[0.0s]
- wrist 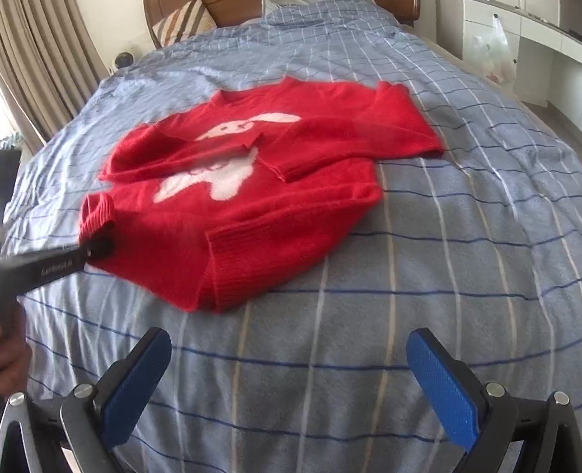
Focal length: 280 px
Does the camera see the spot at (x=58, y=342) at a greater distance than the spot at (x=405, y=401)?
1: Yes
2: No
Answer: 1
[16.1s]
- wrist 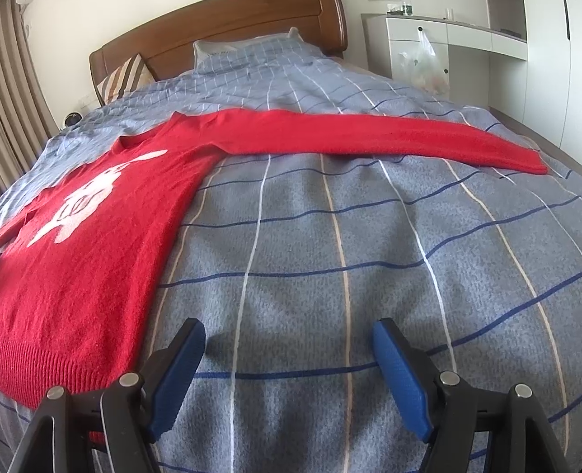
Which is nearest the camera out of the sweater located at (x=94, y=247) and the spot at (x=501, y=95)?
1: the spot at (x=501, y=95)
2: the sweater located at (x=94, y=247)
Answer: 2
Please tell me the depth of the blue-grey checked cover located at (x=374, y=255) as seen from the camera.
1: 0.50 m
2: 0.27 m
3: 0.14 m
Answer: 3
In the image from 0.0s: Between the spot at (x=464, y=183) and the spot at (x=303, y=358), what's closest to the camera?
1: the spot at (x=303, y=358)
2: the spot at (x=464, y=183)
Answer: 1
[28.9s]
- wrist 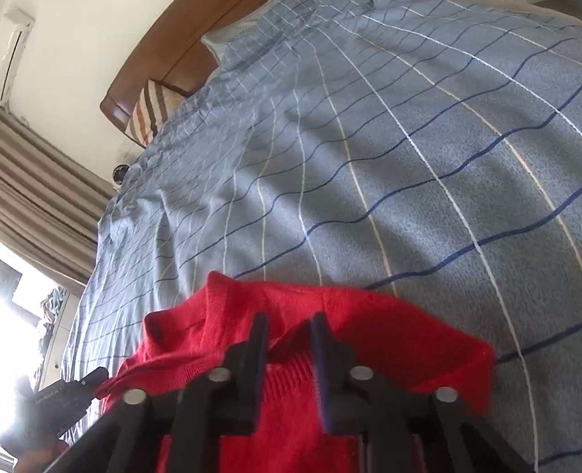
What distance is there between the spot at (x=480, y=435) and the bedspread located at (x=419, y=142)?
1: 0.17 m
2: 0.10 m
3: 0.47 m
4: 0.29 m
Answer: 1
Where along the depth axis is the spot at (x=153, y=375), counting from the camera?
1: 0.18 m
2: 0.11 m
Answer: 1
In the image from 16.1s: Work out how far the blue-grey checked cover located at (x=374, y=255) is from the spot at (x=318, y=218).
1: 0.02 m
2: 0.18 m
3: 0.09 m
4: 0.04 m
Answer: 4
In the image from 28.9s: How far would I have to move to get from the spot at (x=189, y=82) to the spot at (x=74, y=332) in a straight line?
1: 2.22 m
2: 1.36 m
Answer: 2
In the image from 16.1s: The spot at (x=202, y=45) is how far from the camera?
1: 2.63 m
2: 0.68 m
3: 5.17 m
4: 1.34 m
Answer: 4
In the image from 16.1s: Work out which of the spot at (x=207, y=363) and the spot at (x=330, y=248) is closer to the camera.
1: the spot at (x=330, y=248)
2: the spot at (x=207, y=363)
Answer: 2
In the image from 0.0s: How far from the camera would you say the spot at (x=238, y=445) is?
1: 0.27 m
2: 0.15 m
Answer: 2
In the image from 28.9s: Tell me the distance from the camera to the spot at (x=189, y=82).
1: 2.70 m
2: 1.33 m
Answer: 2
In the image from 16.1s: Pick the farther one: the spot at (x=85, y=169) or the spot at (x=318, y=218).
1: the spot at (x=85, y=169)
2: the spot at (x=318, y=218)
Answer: 1
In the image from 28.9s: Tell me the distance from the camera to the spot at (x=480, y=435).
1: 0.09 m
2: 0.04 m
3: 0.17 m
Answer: 2
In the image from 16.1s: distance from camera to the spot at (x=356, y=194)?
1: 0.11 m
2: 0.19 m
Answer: 2
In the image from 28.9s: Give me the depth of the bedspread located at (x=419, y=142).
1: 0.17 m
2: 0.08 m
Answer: 1
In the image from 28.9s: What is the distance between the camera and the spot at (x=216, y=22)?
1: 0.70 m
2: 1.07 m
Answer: 2
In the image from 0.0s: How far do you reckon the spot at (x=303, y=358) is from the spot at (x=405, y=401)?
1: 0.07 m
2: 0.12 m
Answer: 1
